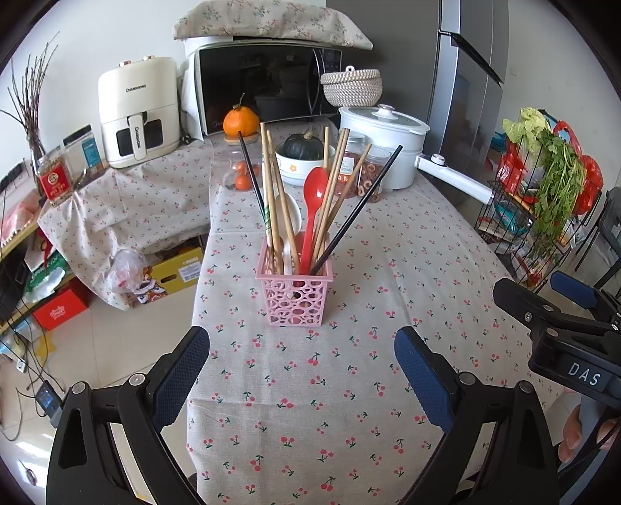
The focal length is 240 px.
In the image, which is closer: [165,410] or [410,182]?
[165,410]

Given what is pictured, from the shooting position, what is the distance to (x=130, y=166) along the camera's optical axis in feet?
1.58

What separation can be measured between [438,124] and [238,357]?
83.1cm

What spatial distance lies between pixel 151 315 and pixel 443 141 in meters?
1.11

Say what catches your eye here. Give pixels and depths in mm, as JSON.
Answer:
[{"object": "red spoon", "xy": [313, 212], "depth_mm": 258}, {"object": "pink holder", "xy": [294, 296], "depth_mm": 264}, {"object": "white spoon", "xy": [294, 215], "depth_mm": 273}]

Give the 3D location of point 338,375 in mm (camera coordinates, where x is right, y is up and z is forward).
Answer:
(42, -134, 259)

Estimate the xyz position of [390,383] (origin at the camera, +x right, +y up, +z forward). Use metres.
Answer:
(0.104, -0.146, 0.248)

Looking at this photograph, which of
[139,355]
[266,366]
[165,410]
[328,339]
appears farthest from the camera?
[139,355]

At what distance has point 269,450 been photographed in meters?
0.19

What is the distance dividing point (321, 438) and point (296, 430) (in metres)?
0.03

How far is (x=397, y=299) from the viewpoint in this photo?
13.31 inches

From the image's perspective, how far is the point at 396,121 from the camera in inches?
18.55

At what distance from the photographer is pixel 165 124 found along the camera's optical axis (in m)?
0.48

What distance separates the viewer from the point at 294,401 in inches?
9.22

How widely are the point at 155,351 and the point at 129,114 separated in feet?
2.13

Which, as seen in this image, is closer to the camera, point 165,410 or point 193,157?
point 165,410

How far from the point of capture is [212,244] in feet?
1.34

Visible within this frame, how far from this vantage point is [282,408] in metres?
0.23
